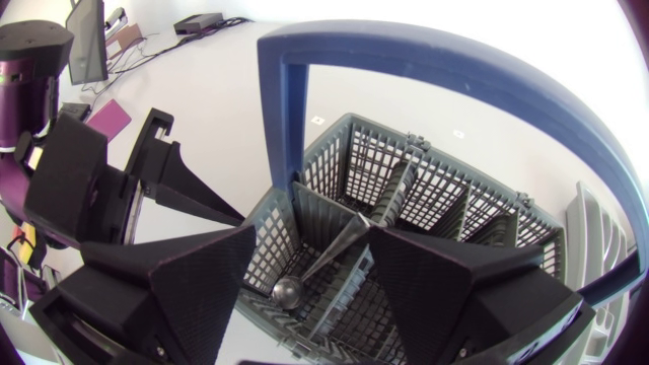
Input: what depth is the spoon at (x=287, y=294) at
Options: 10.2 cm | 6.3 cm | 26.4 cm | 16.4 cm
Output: 16.4 cm
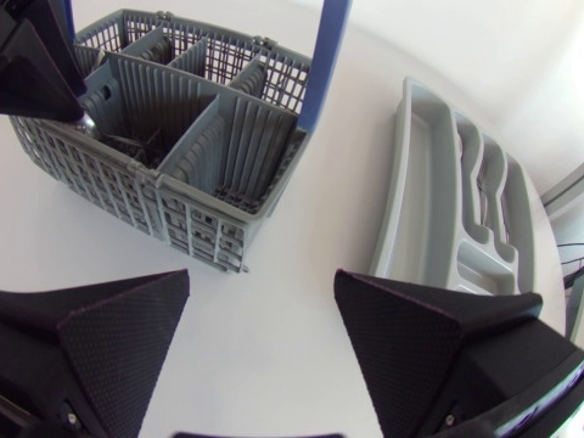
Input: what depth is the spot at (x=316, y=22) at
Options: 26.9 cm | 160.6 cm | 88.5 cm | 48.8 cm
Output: 48.8 cm
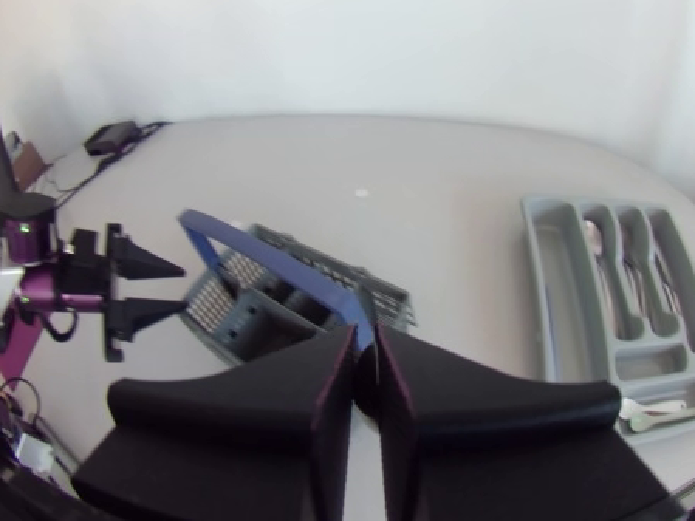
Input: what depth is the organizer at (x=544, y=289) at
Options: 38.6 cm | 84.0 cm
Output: 38.6 cm
